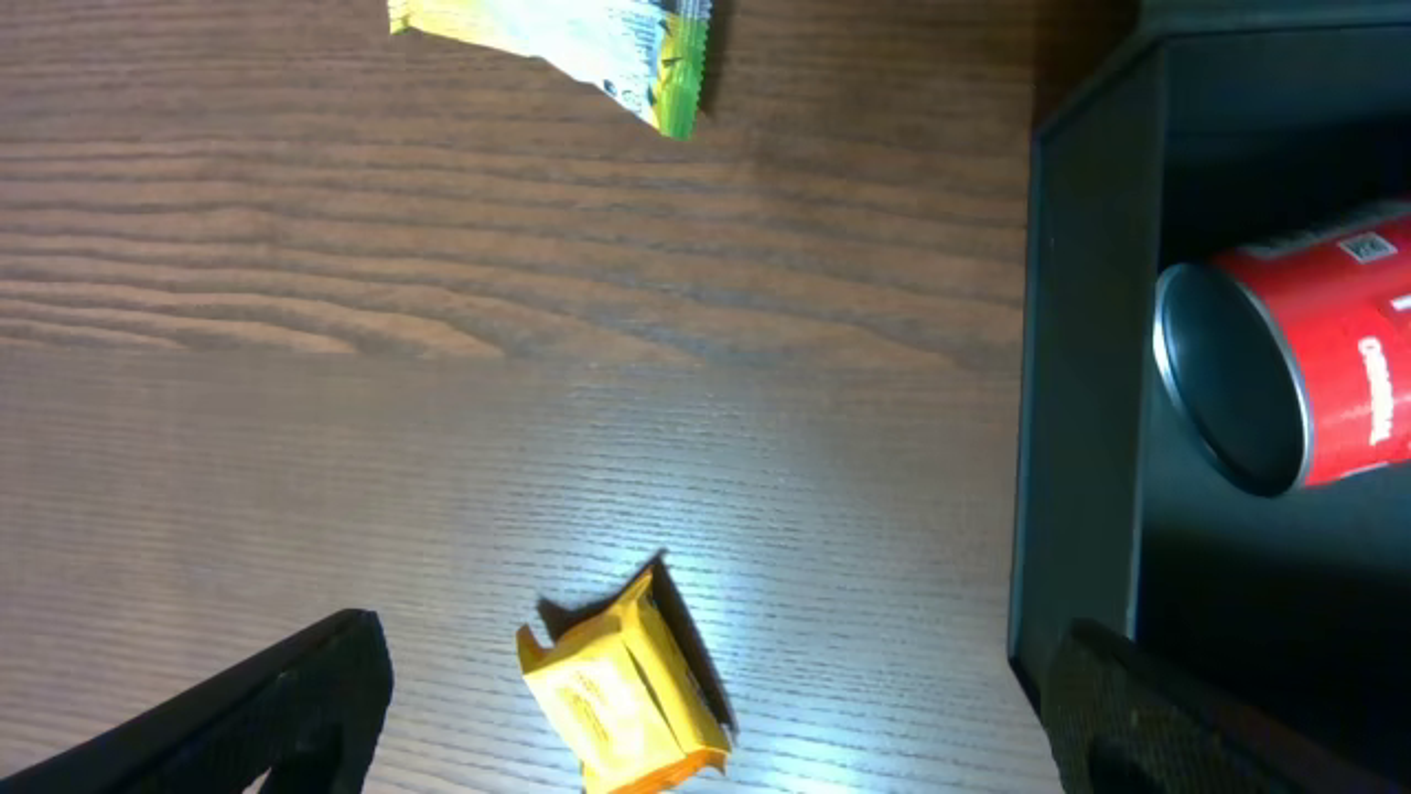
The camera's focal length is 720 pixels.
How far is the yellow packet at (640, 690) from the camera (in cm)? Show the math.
Real size ≈ 5.0 cm
Opposite edges: (555, 730), (688, 669)
Size in pixels = √((688 − 555)² + (730 − 669)²) = 146 px
Depth = focal length × real size ÷ size in pixels = 720 × 5.0 ÷ 146 = 24.7 cm
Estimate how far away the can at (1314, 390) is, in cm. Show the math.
Real size ≈ 6.1 cm
Opposite edges: (1271, 241), (1340, 478)
Size in pixels = √((1340 − 1271)² + (478 − 241)²) = 247 px
Depth = focal length × real size ÷ size in pixels = 720 × 6.1 ÷ 247 = 17.8 cm
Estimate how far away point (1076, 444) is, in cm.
19.9
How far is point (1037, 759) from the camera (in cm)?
25.4
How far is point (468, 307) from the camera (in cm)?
26.6
